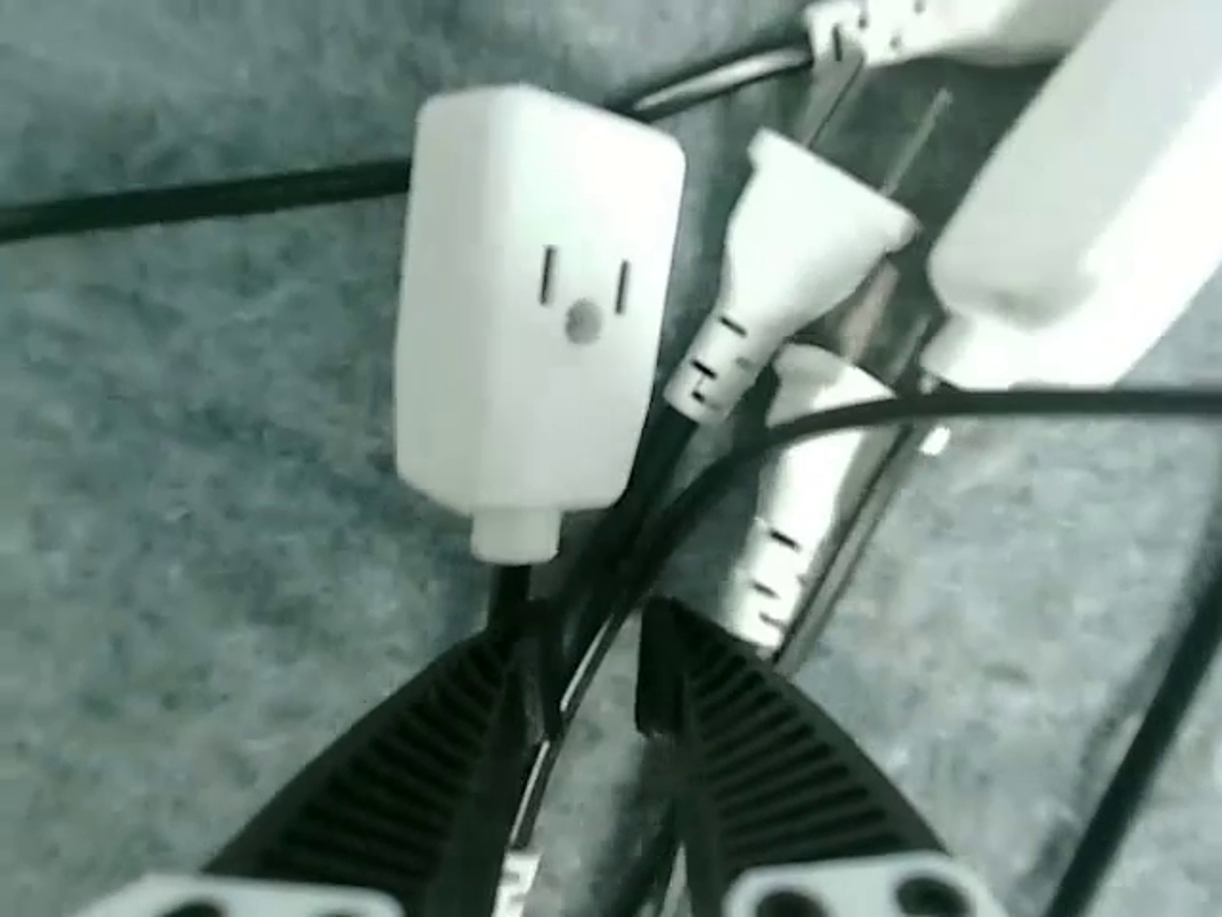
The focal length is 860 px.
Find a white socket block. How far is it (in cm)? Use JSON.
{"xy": [543, 308], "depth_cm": 10.1}
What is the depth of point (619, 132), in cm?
10.1
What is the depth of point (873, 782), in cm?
8.8
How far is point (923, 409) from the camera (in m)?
0.109
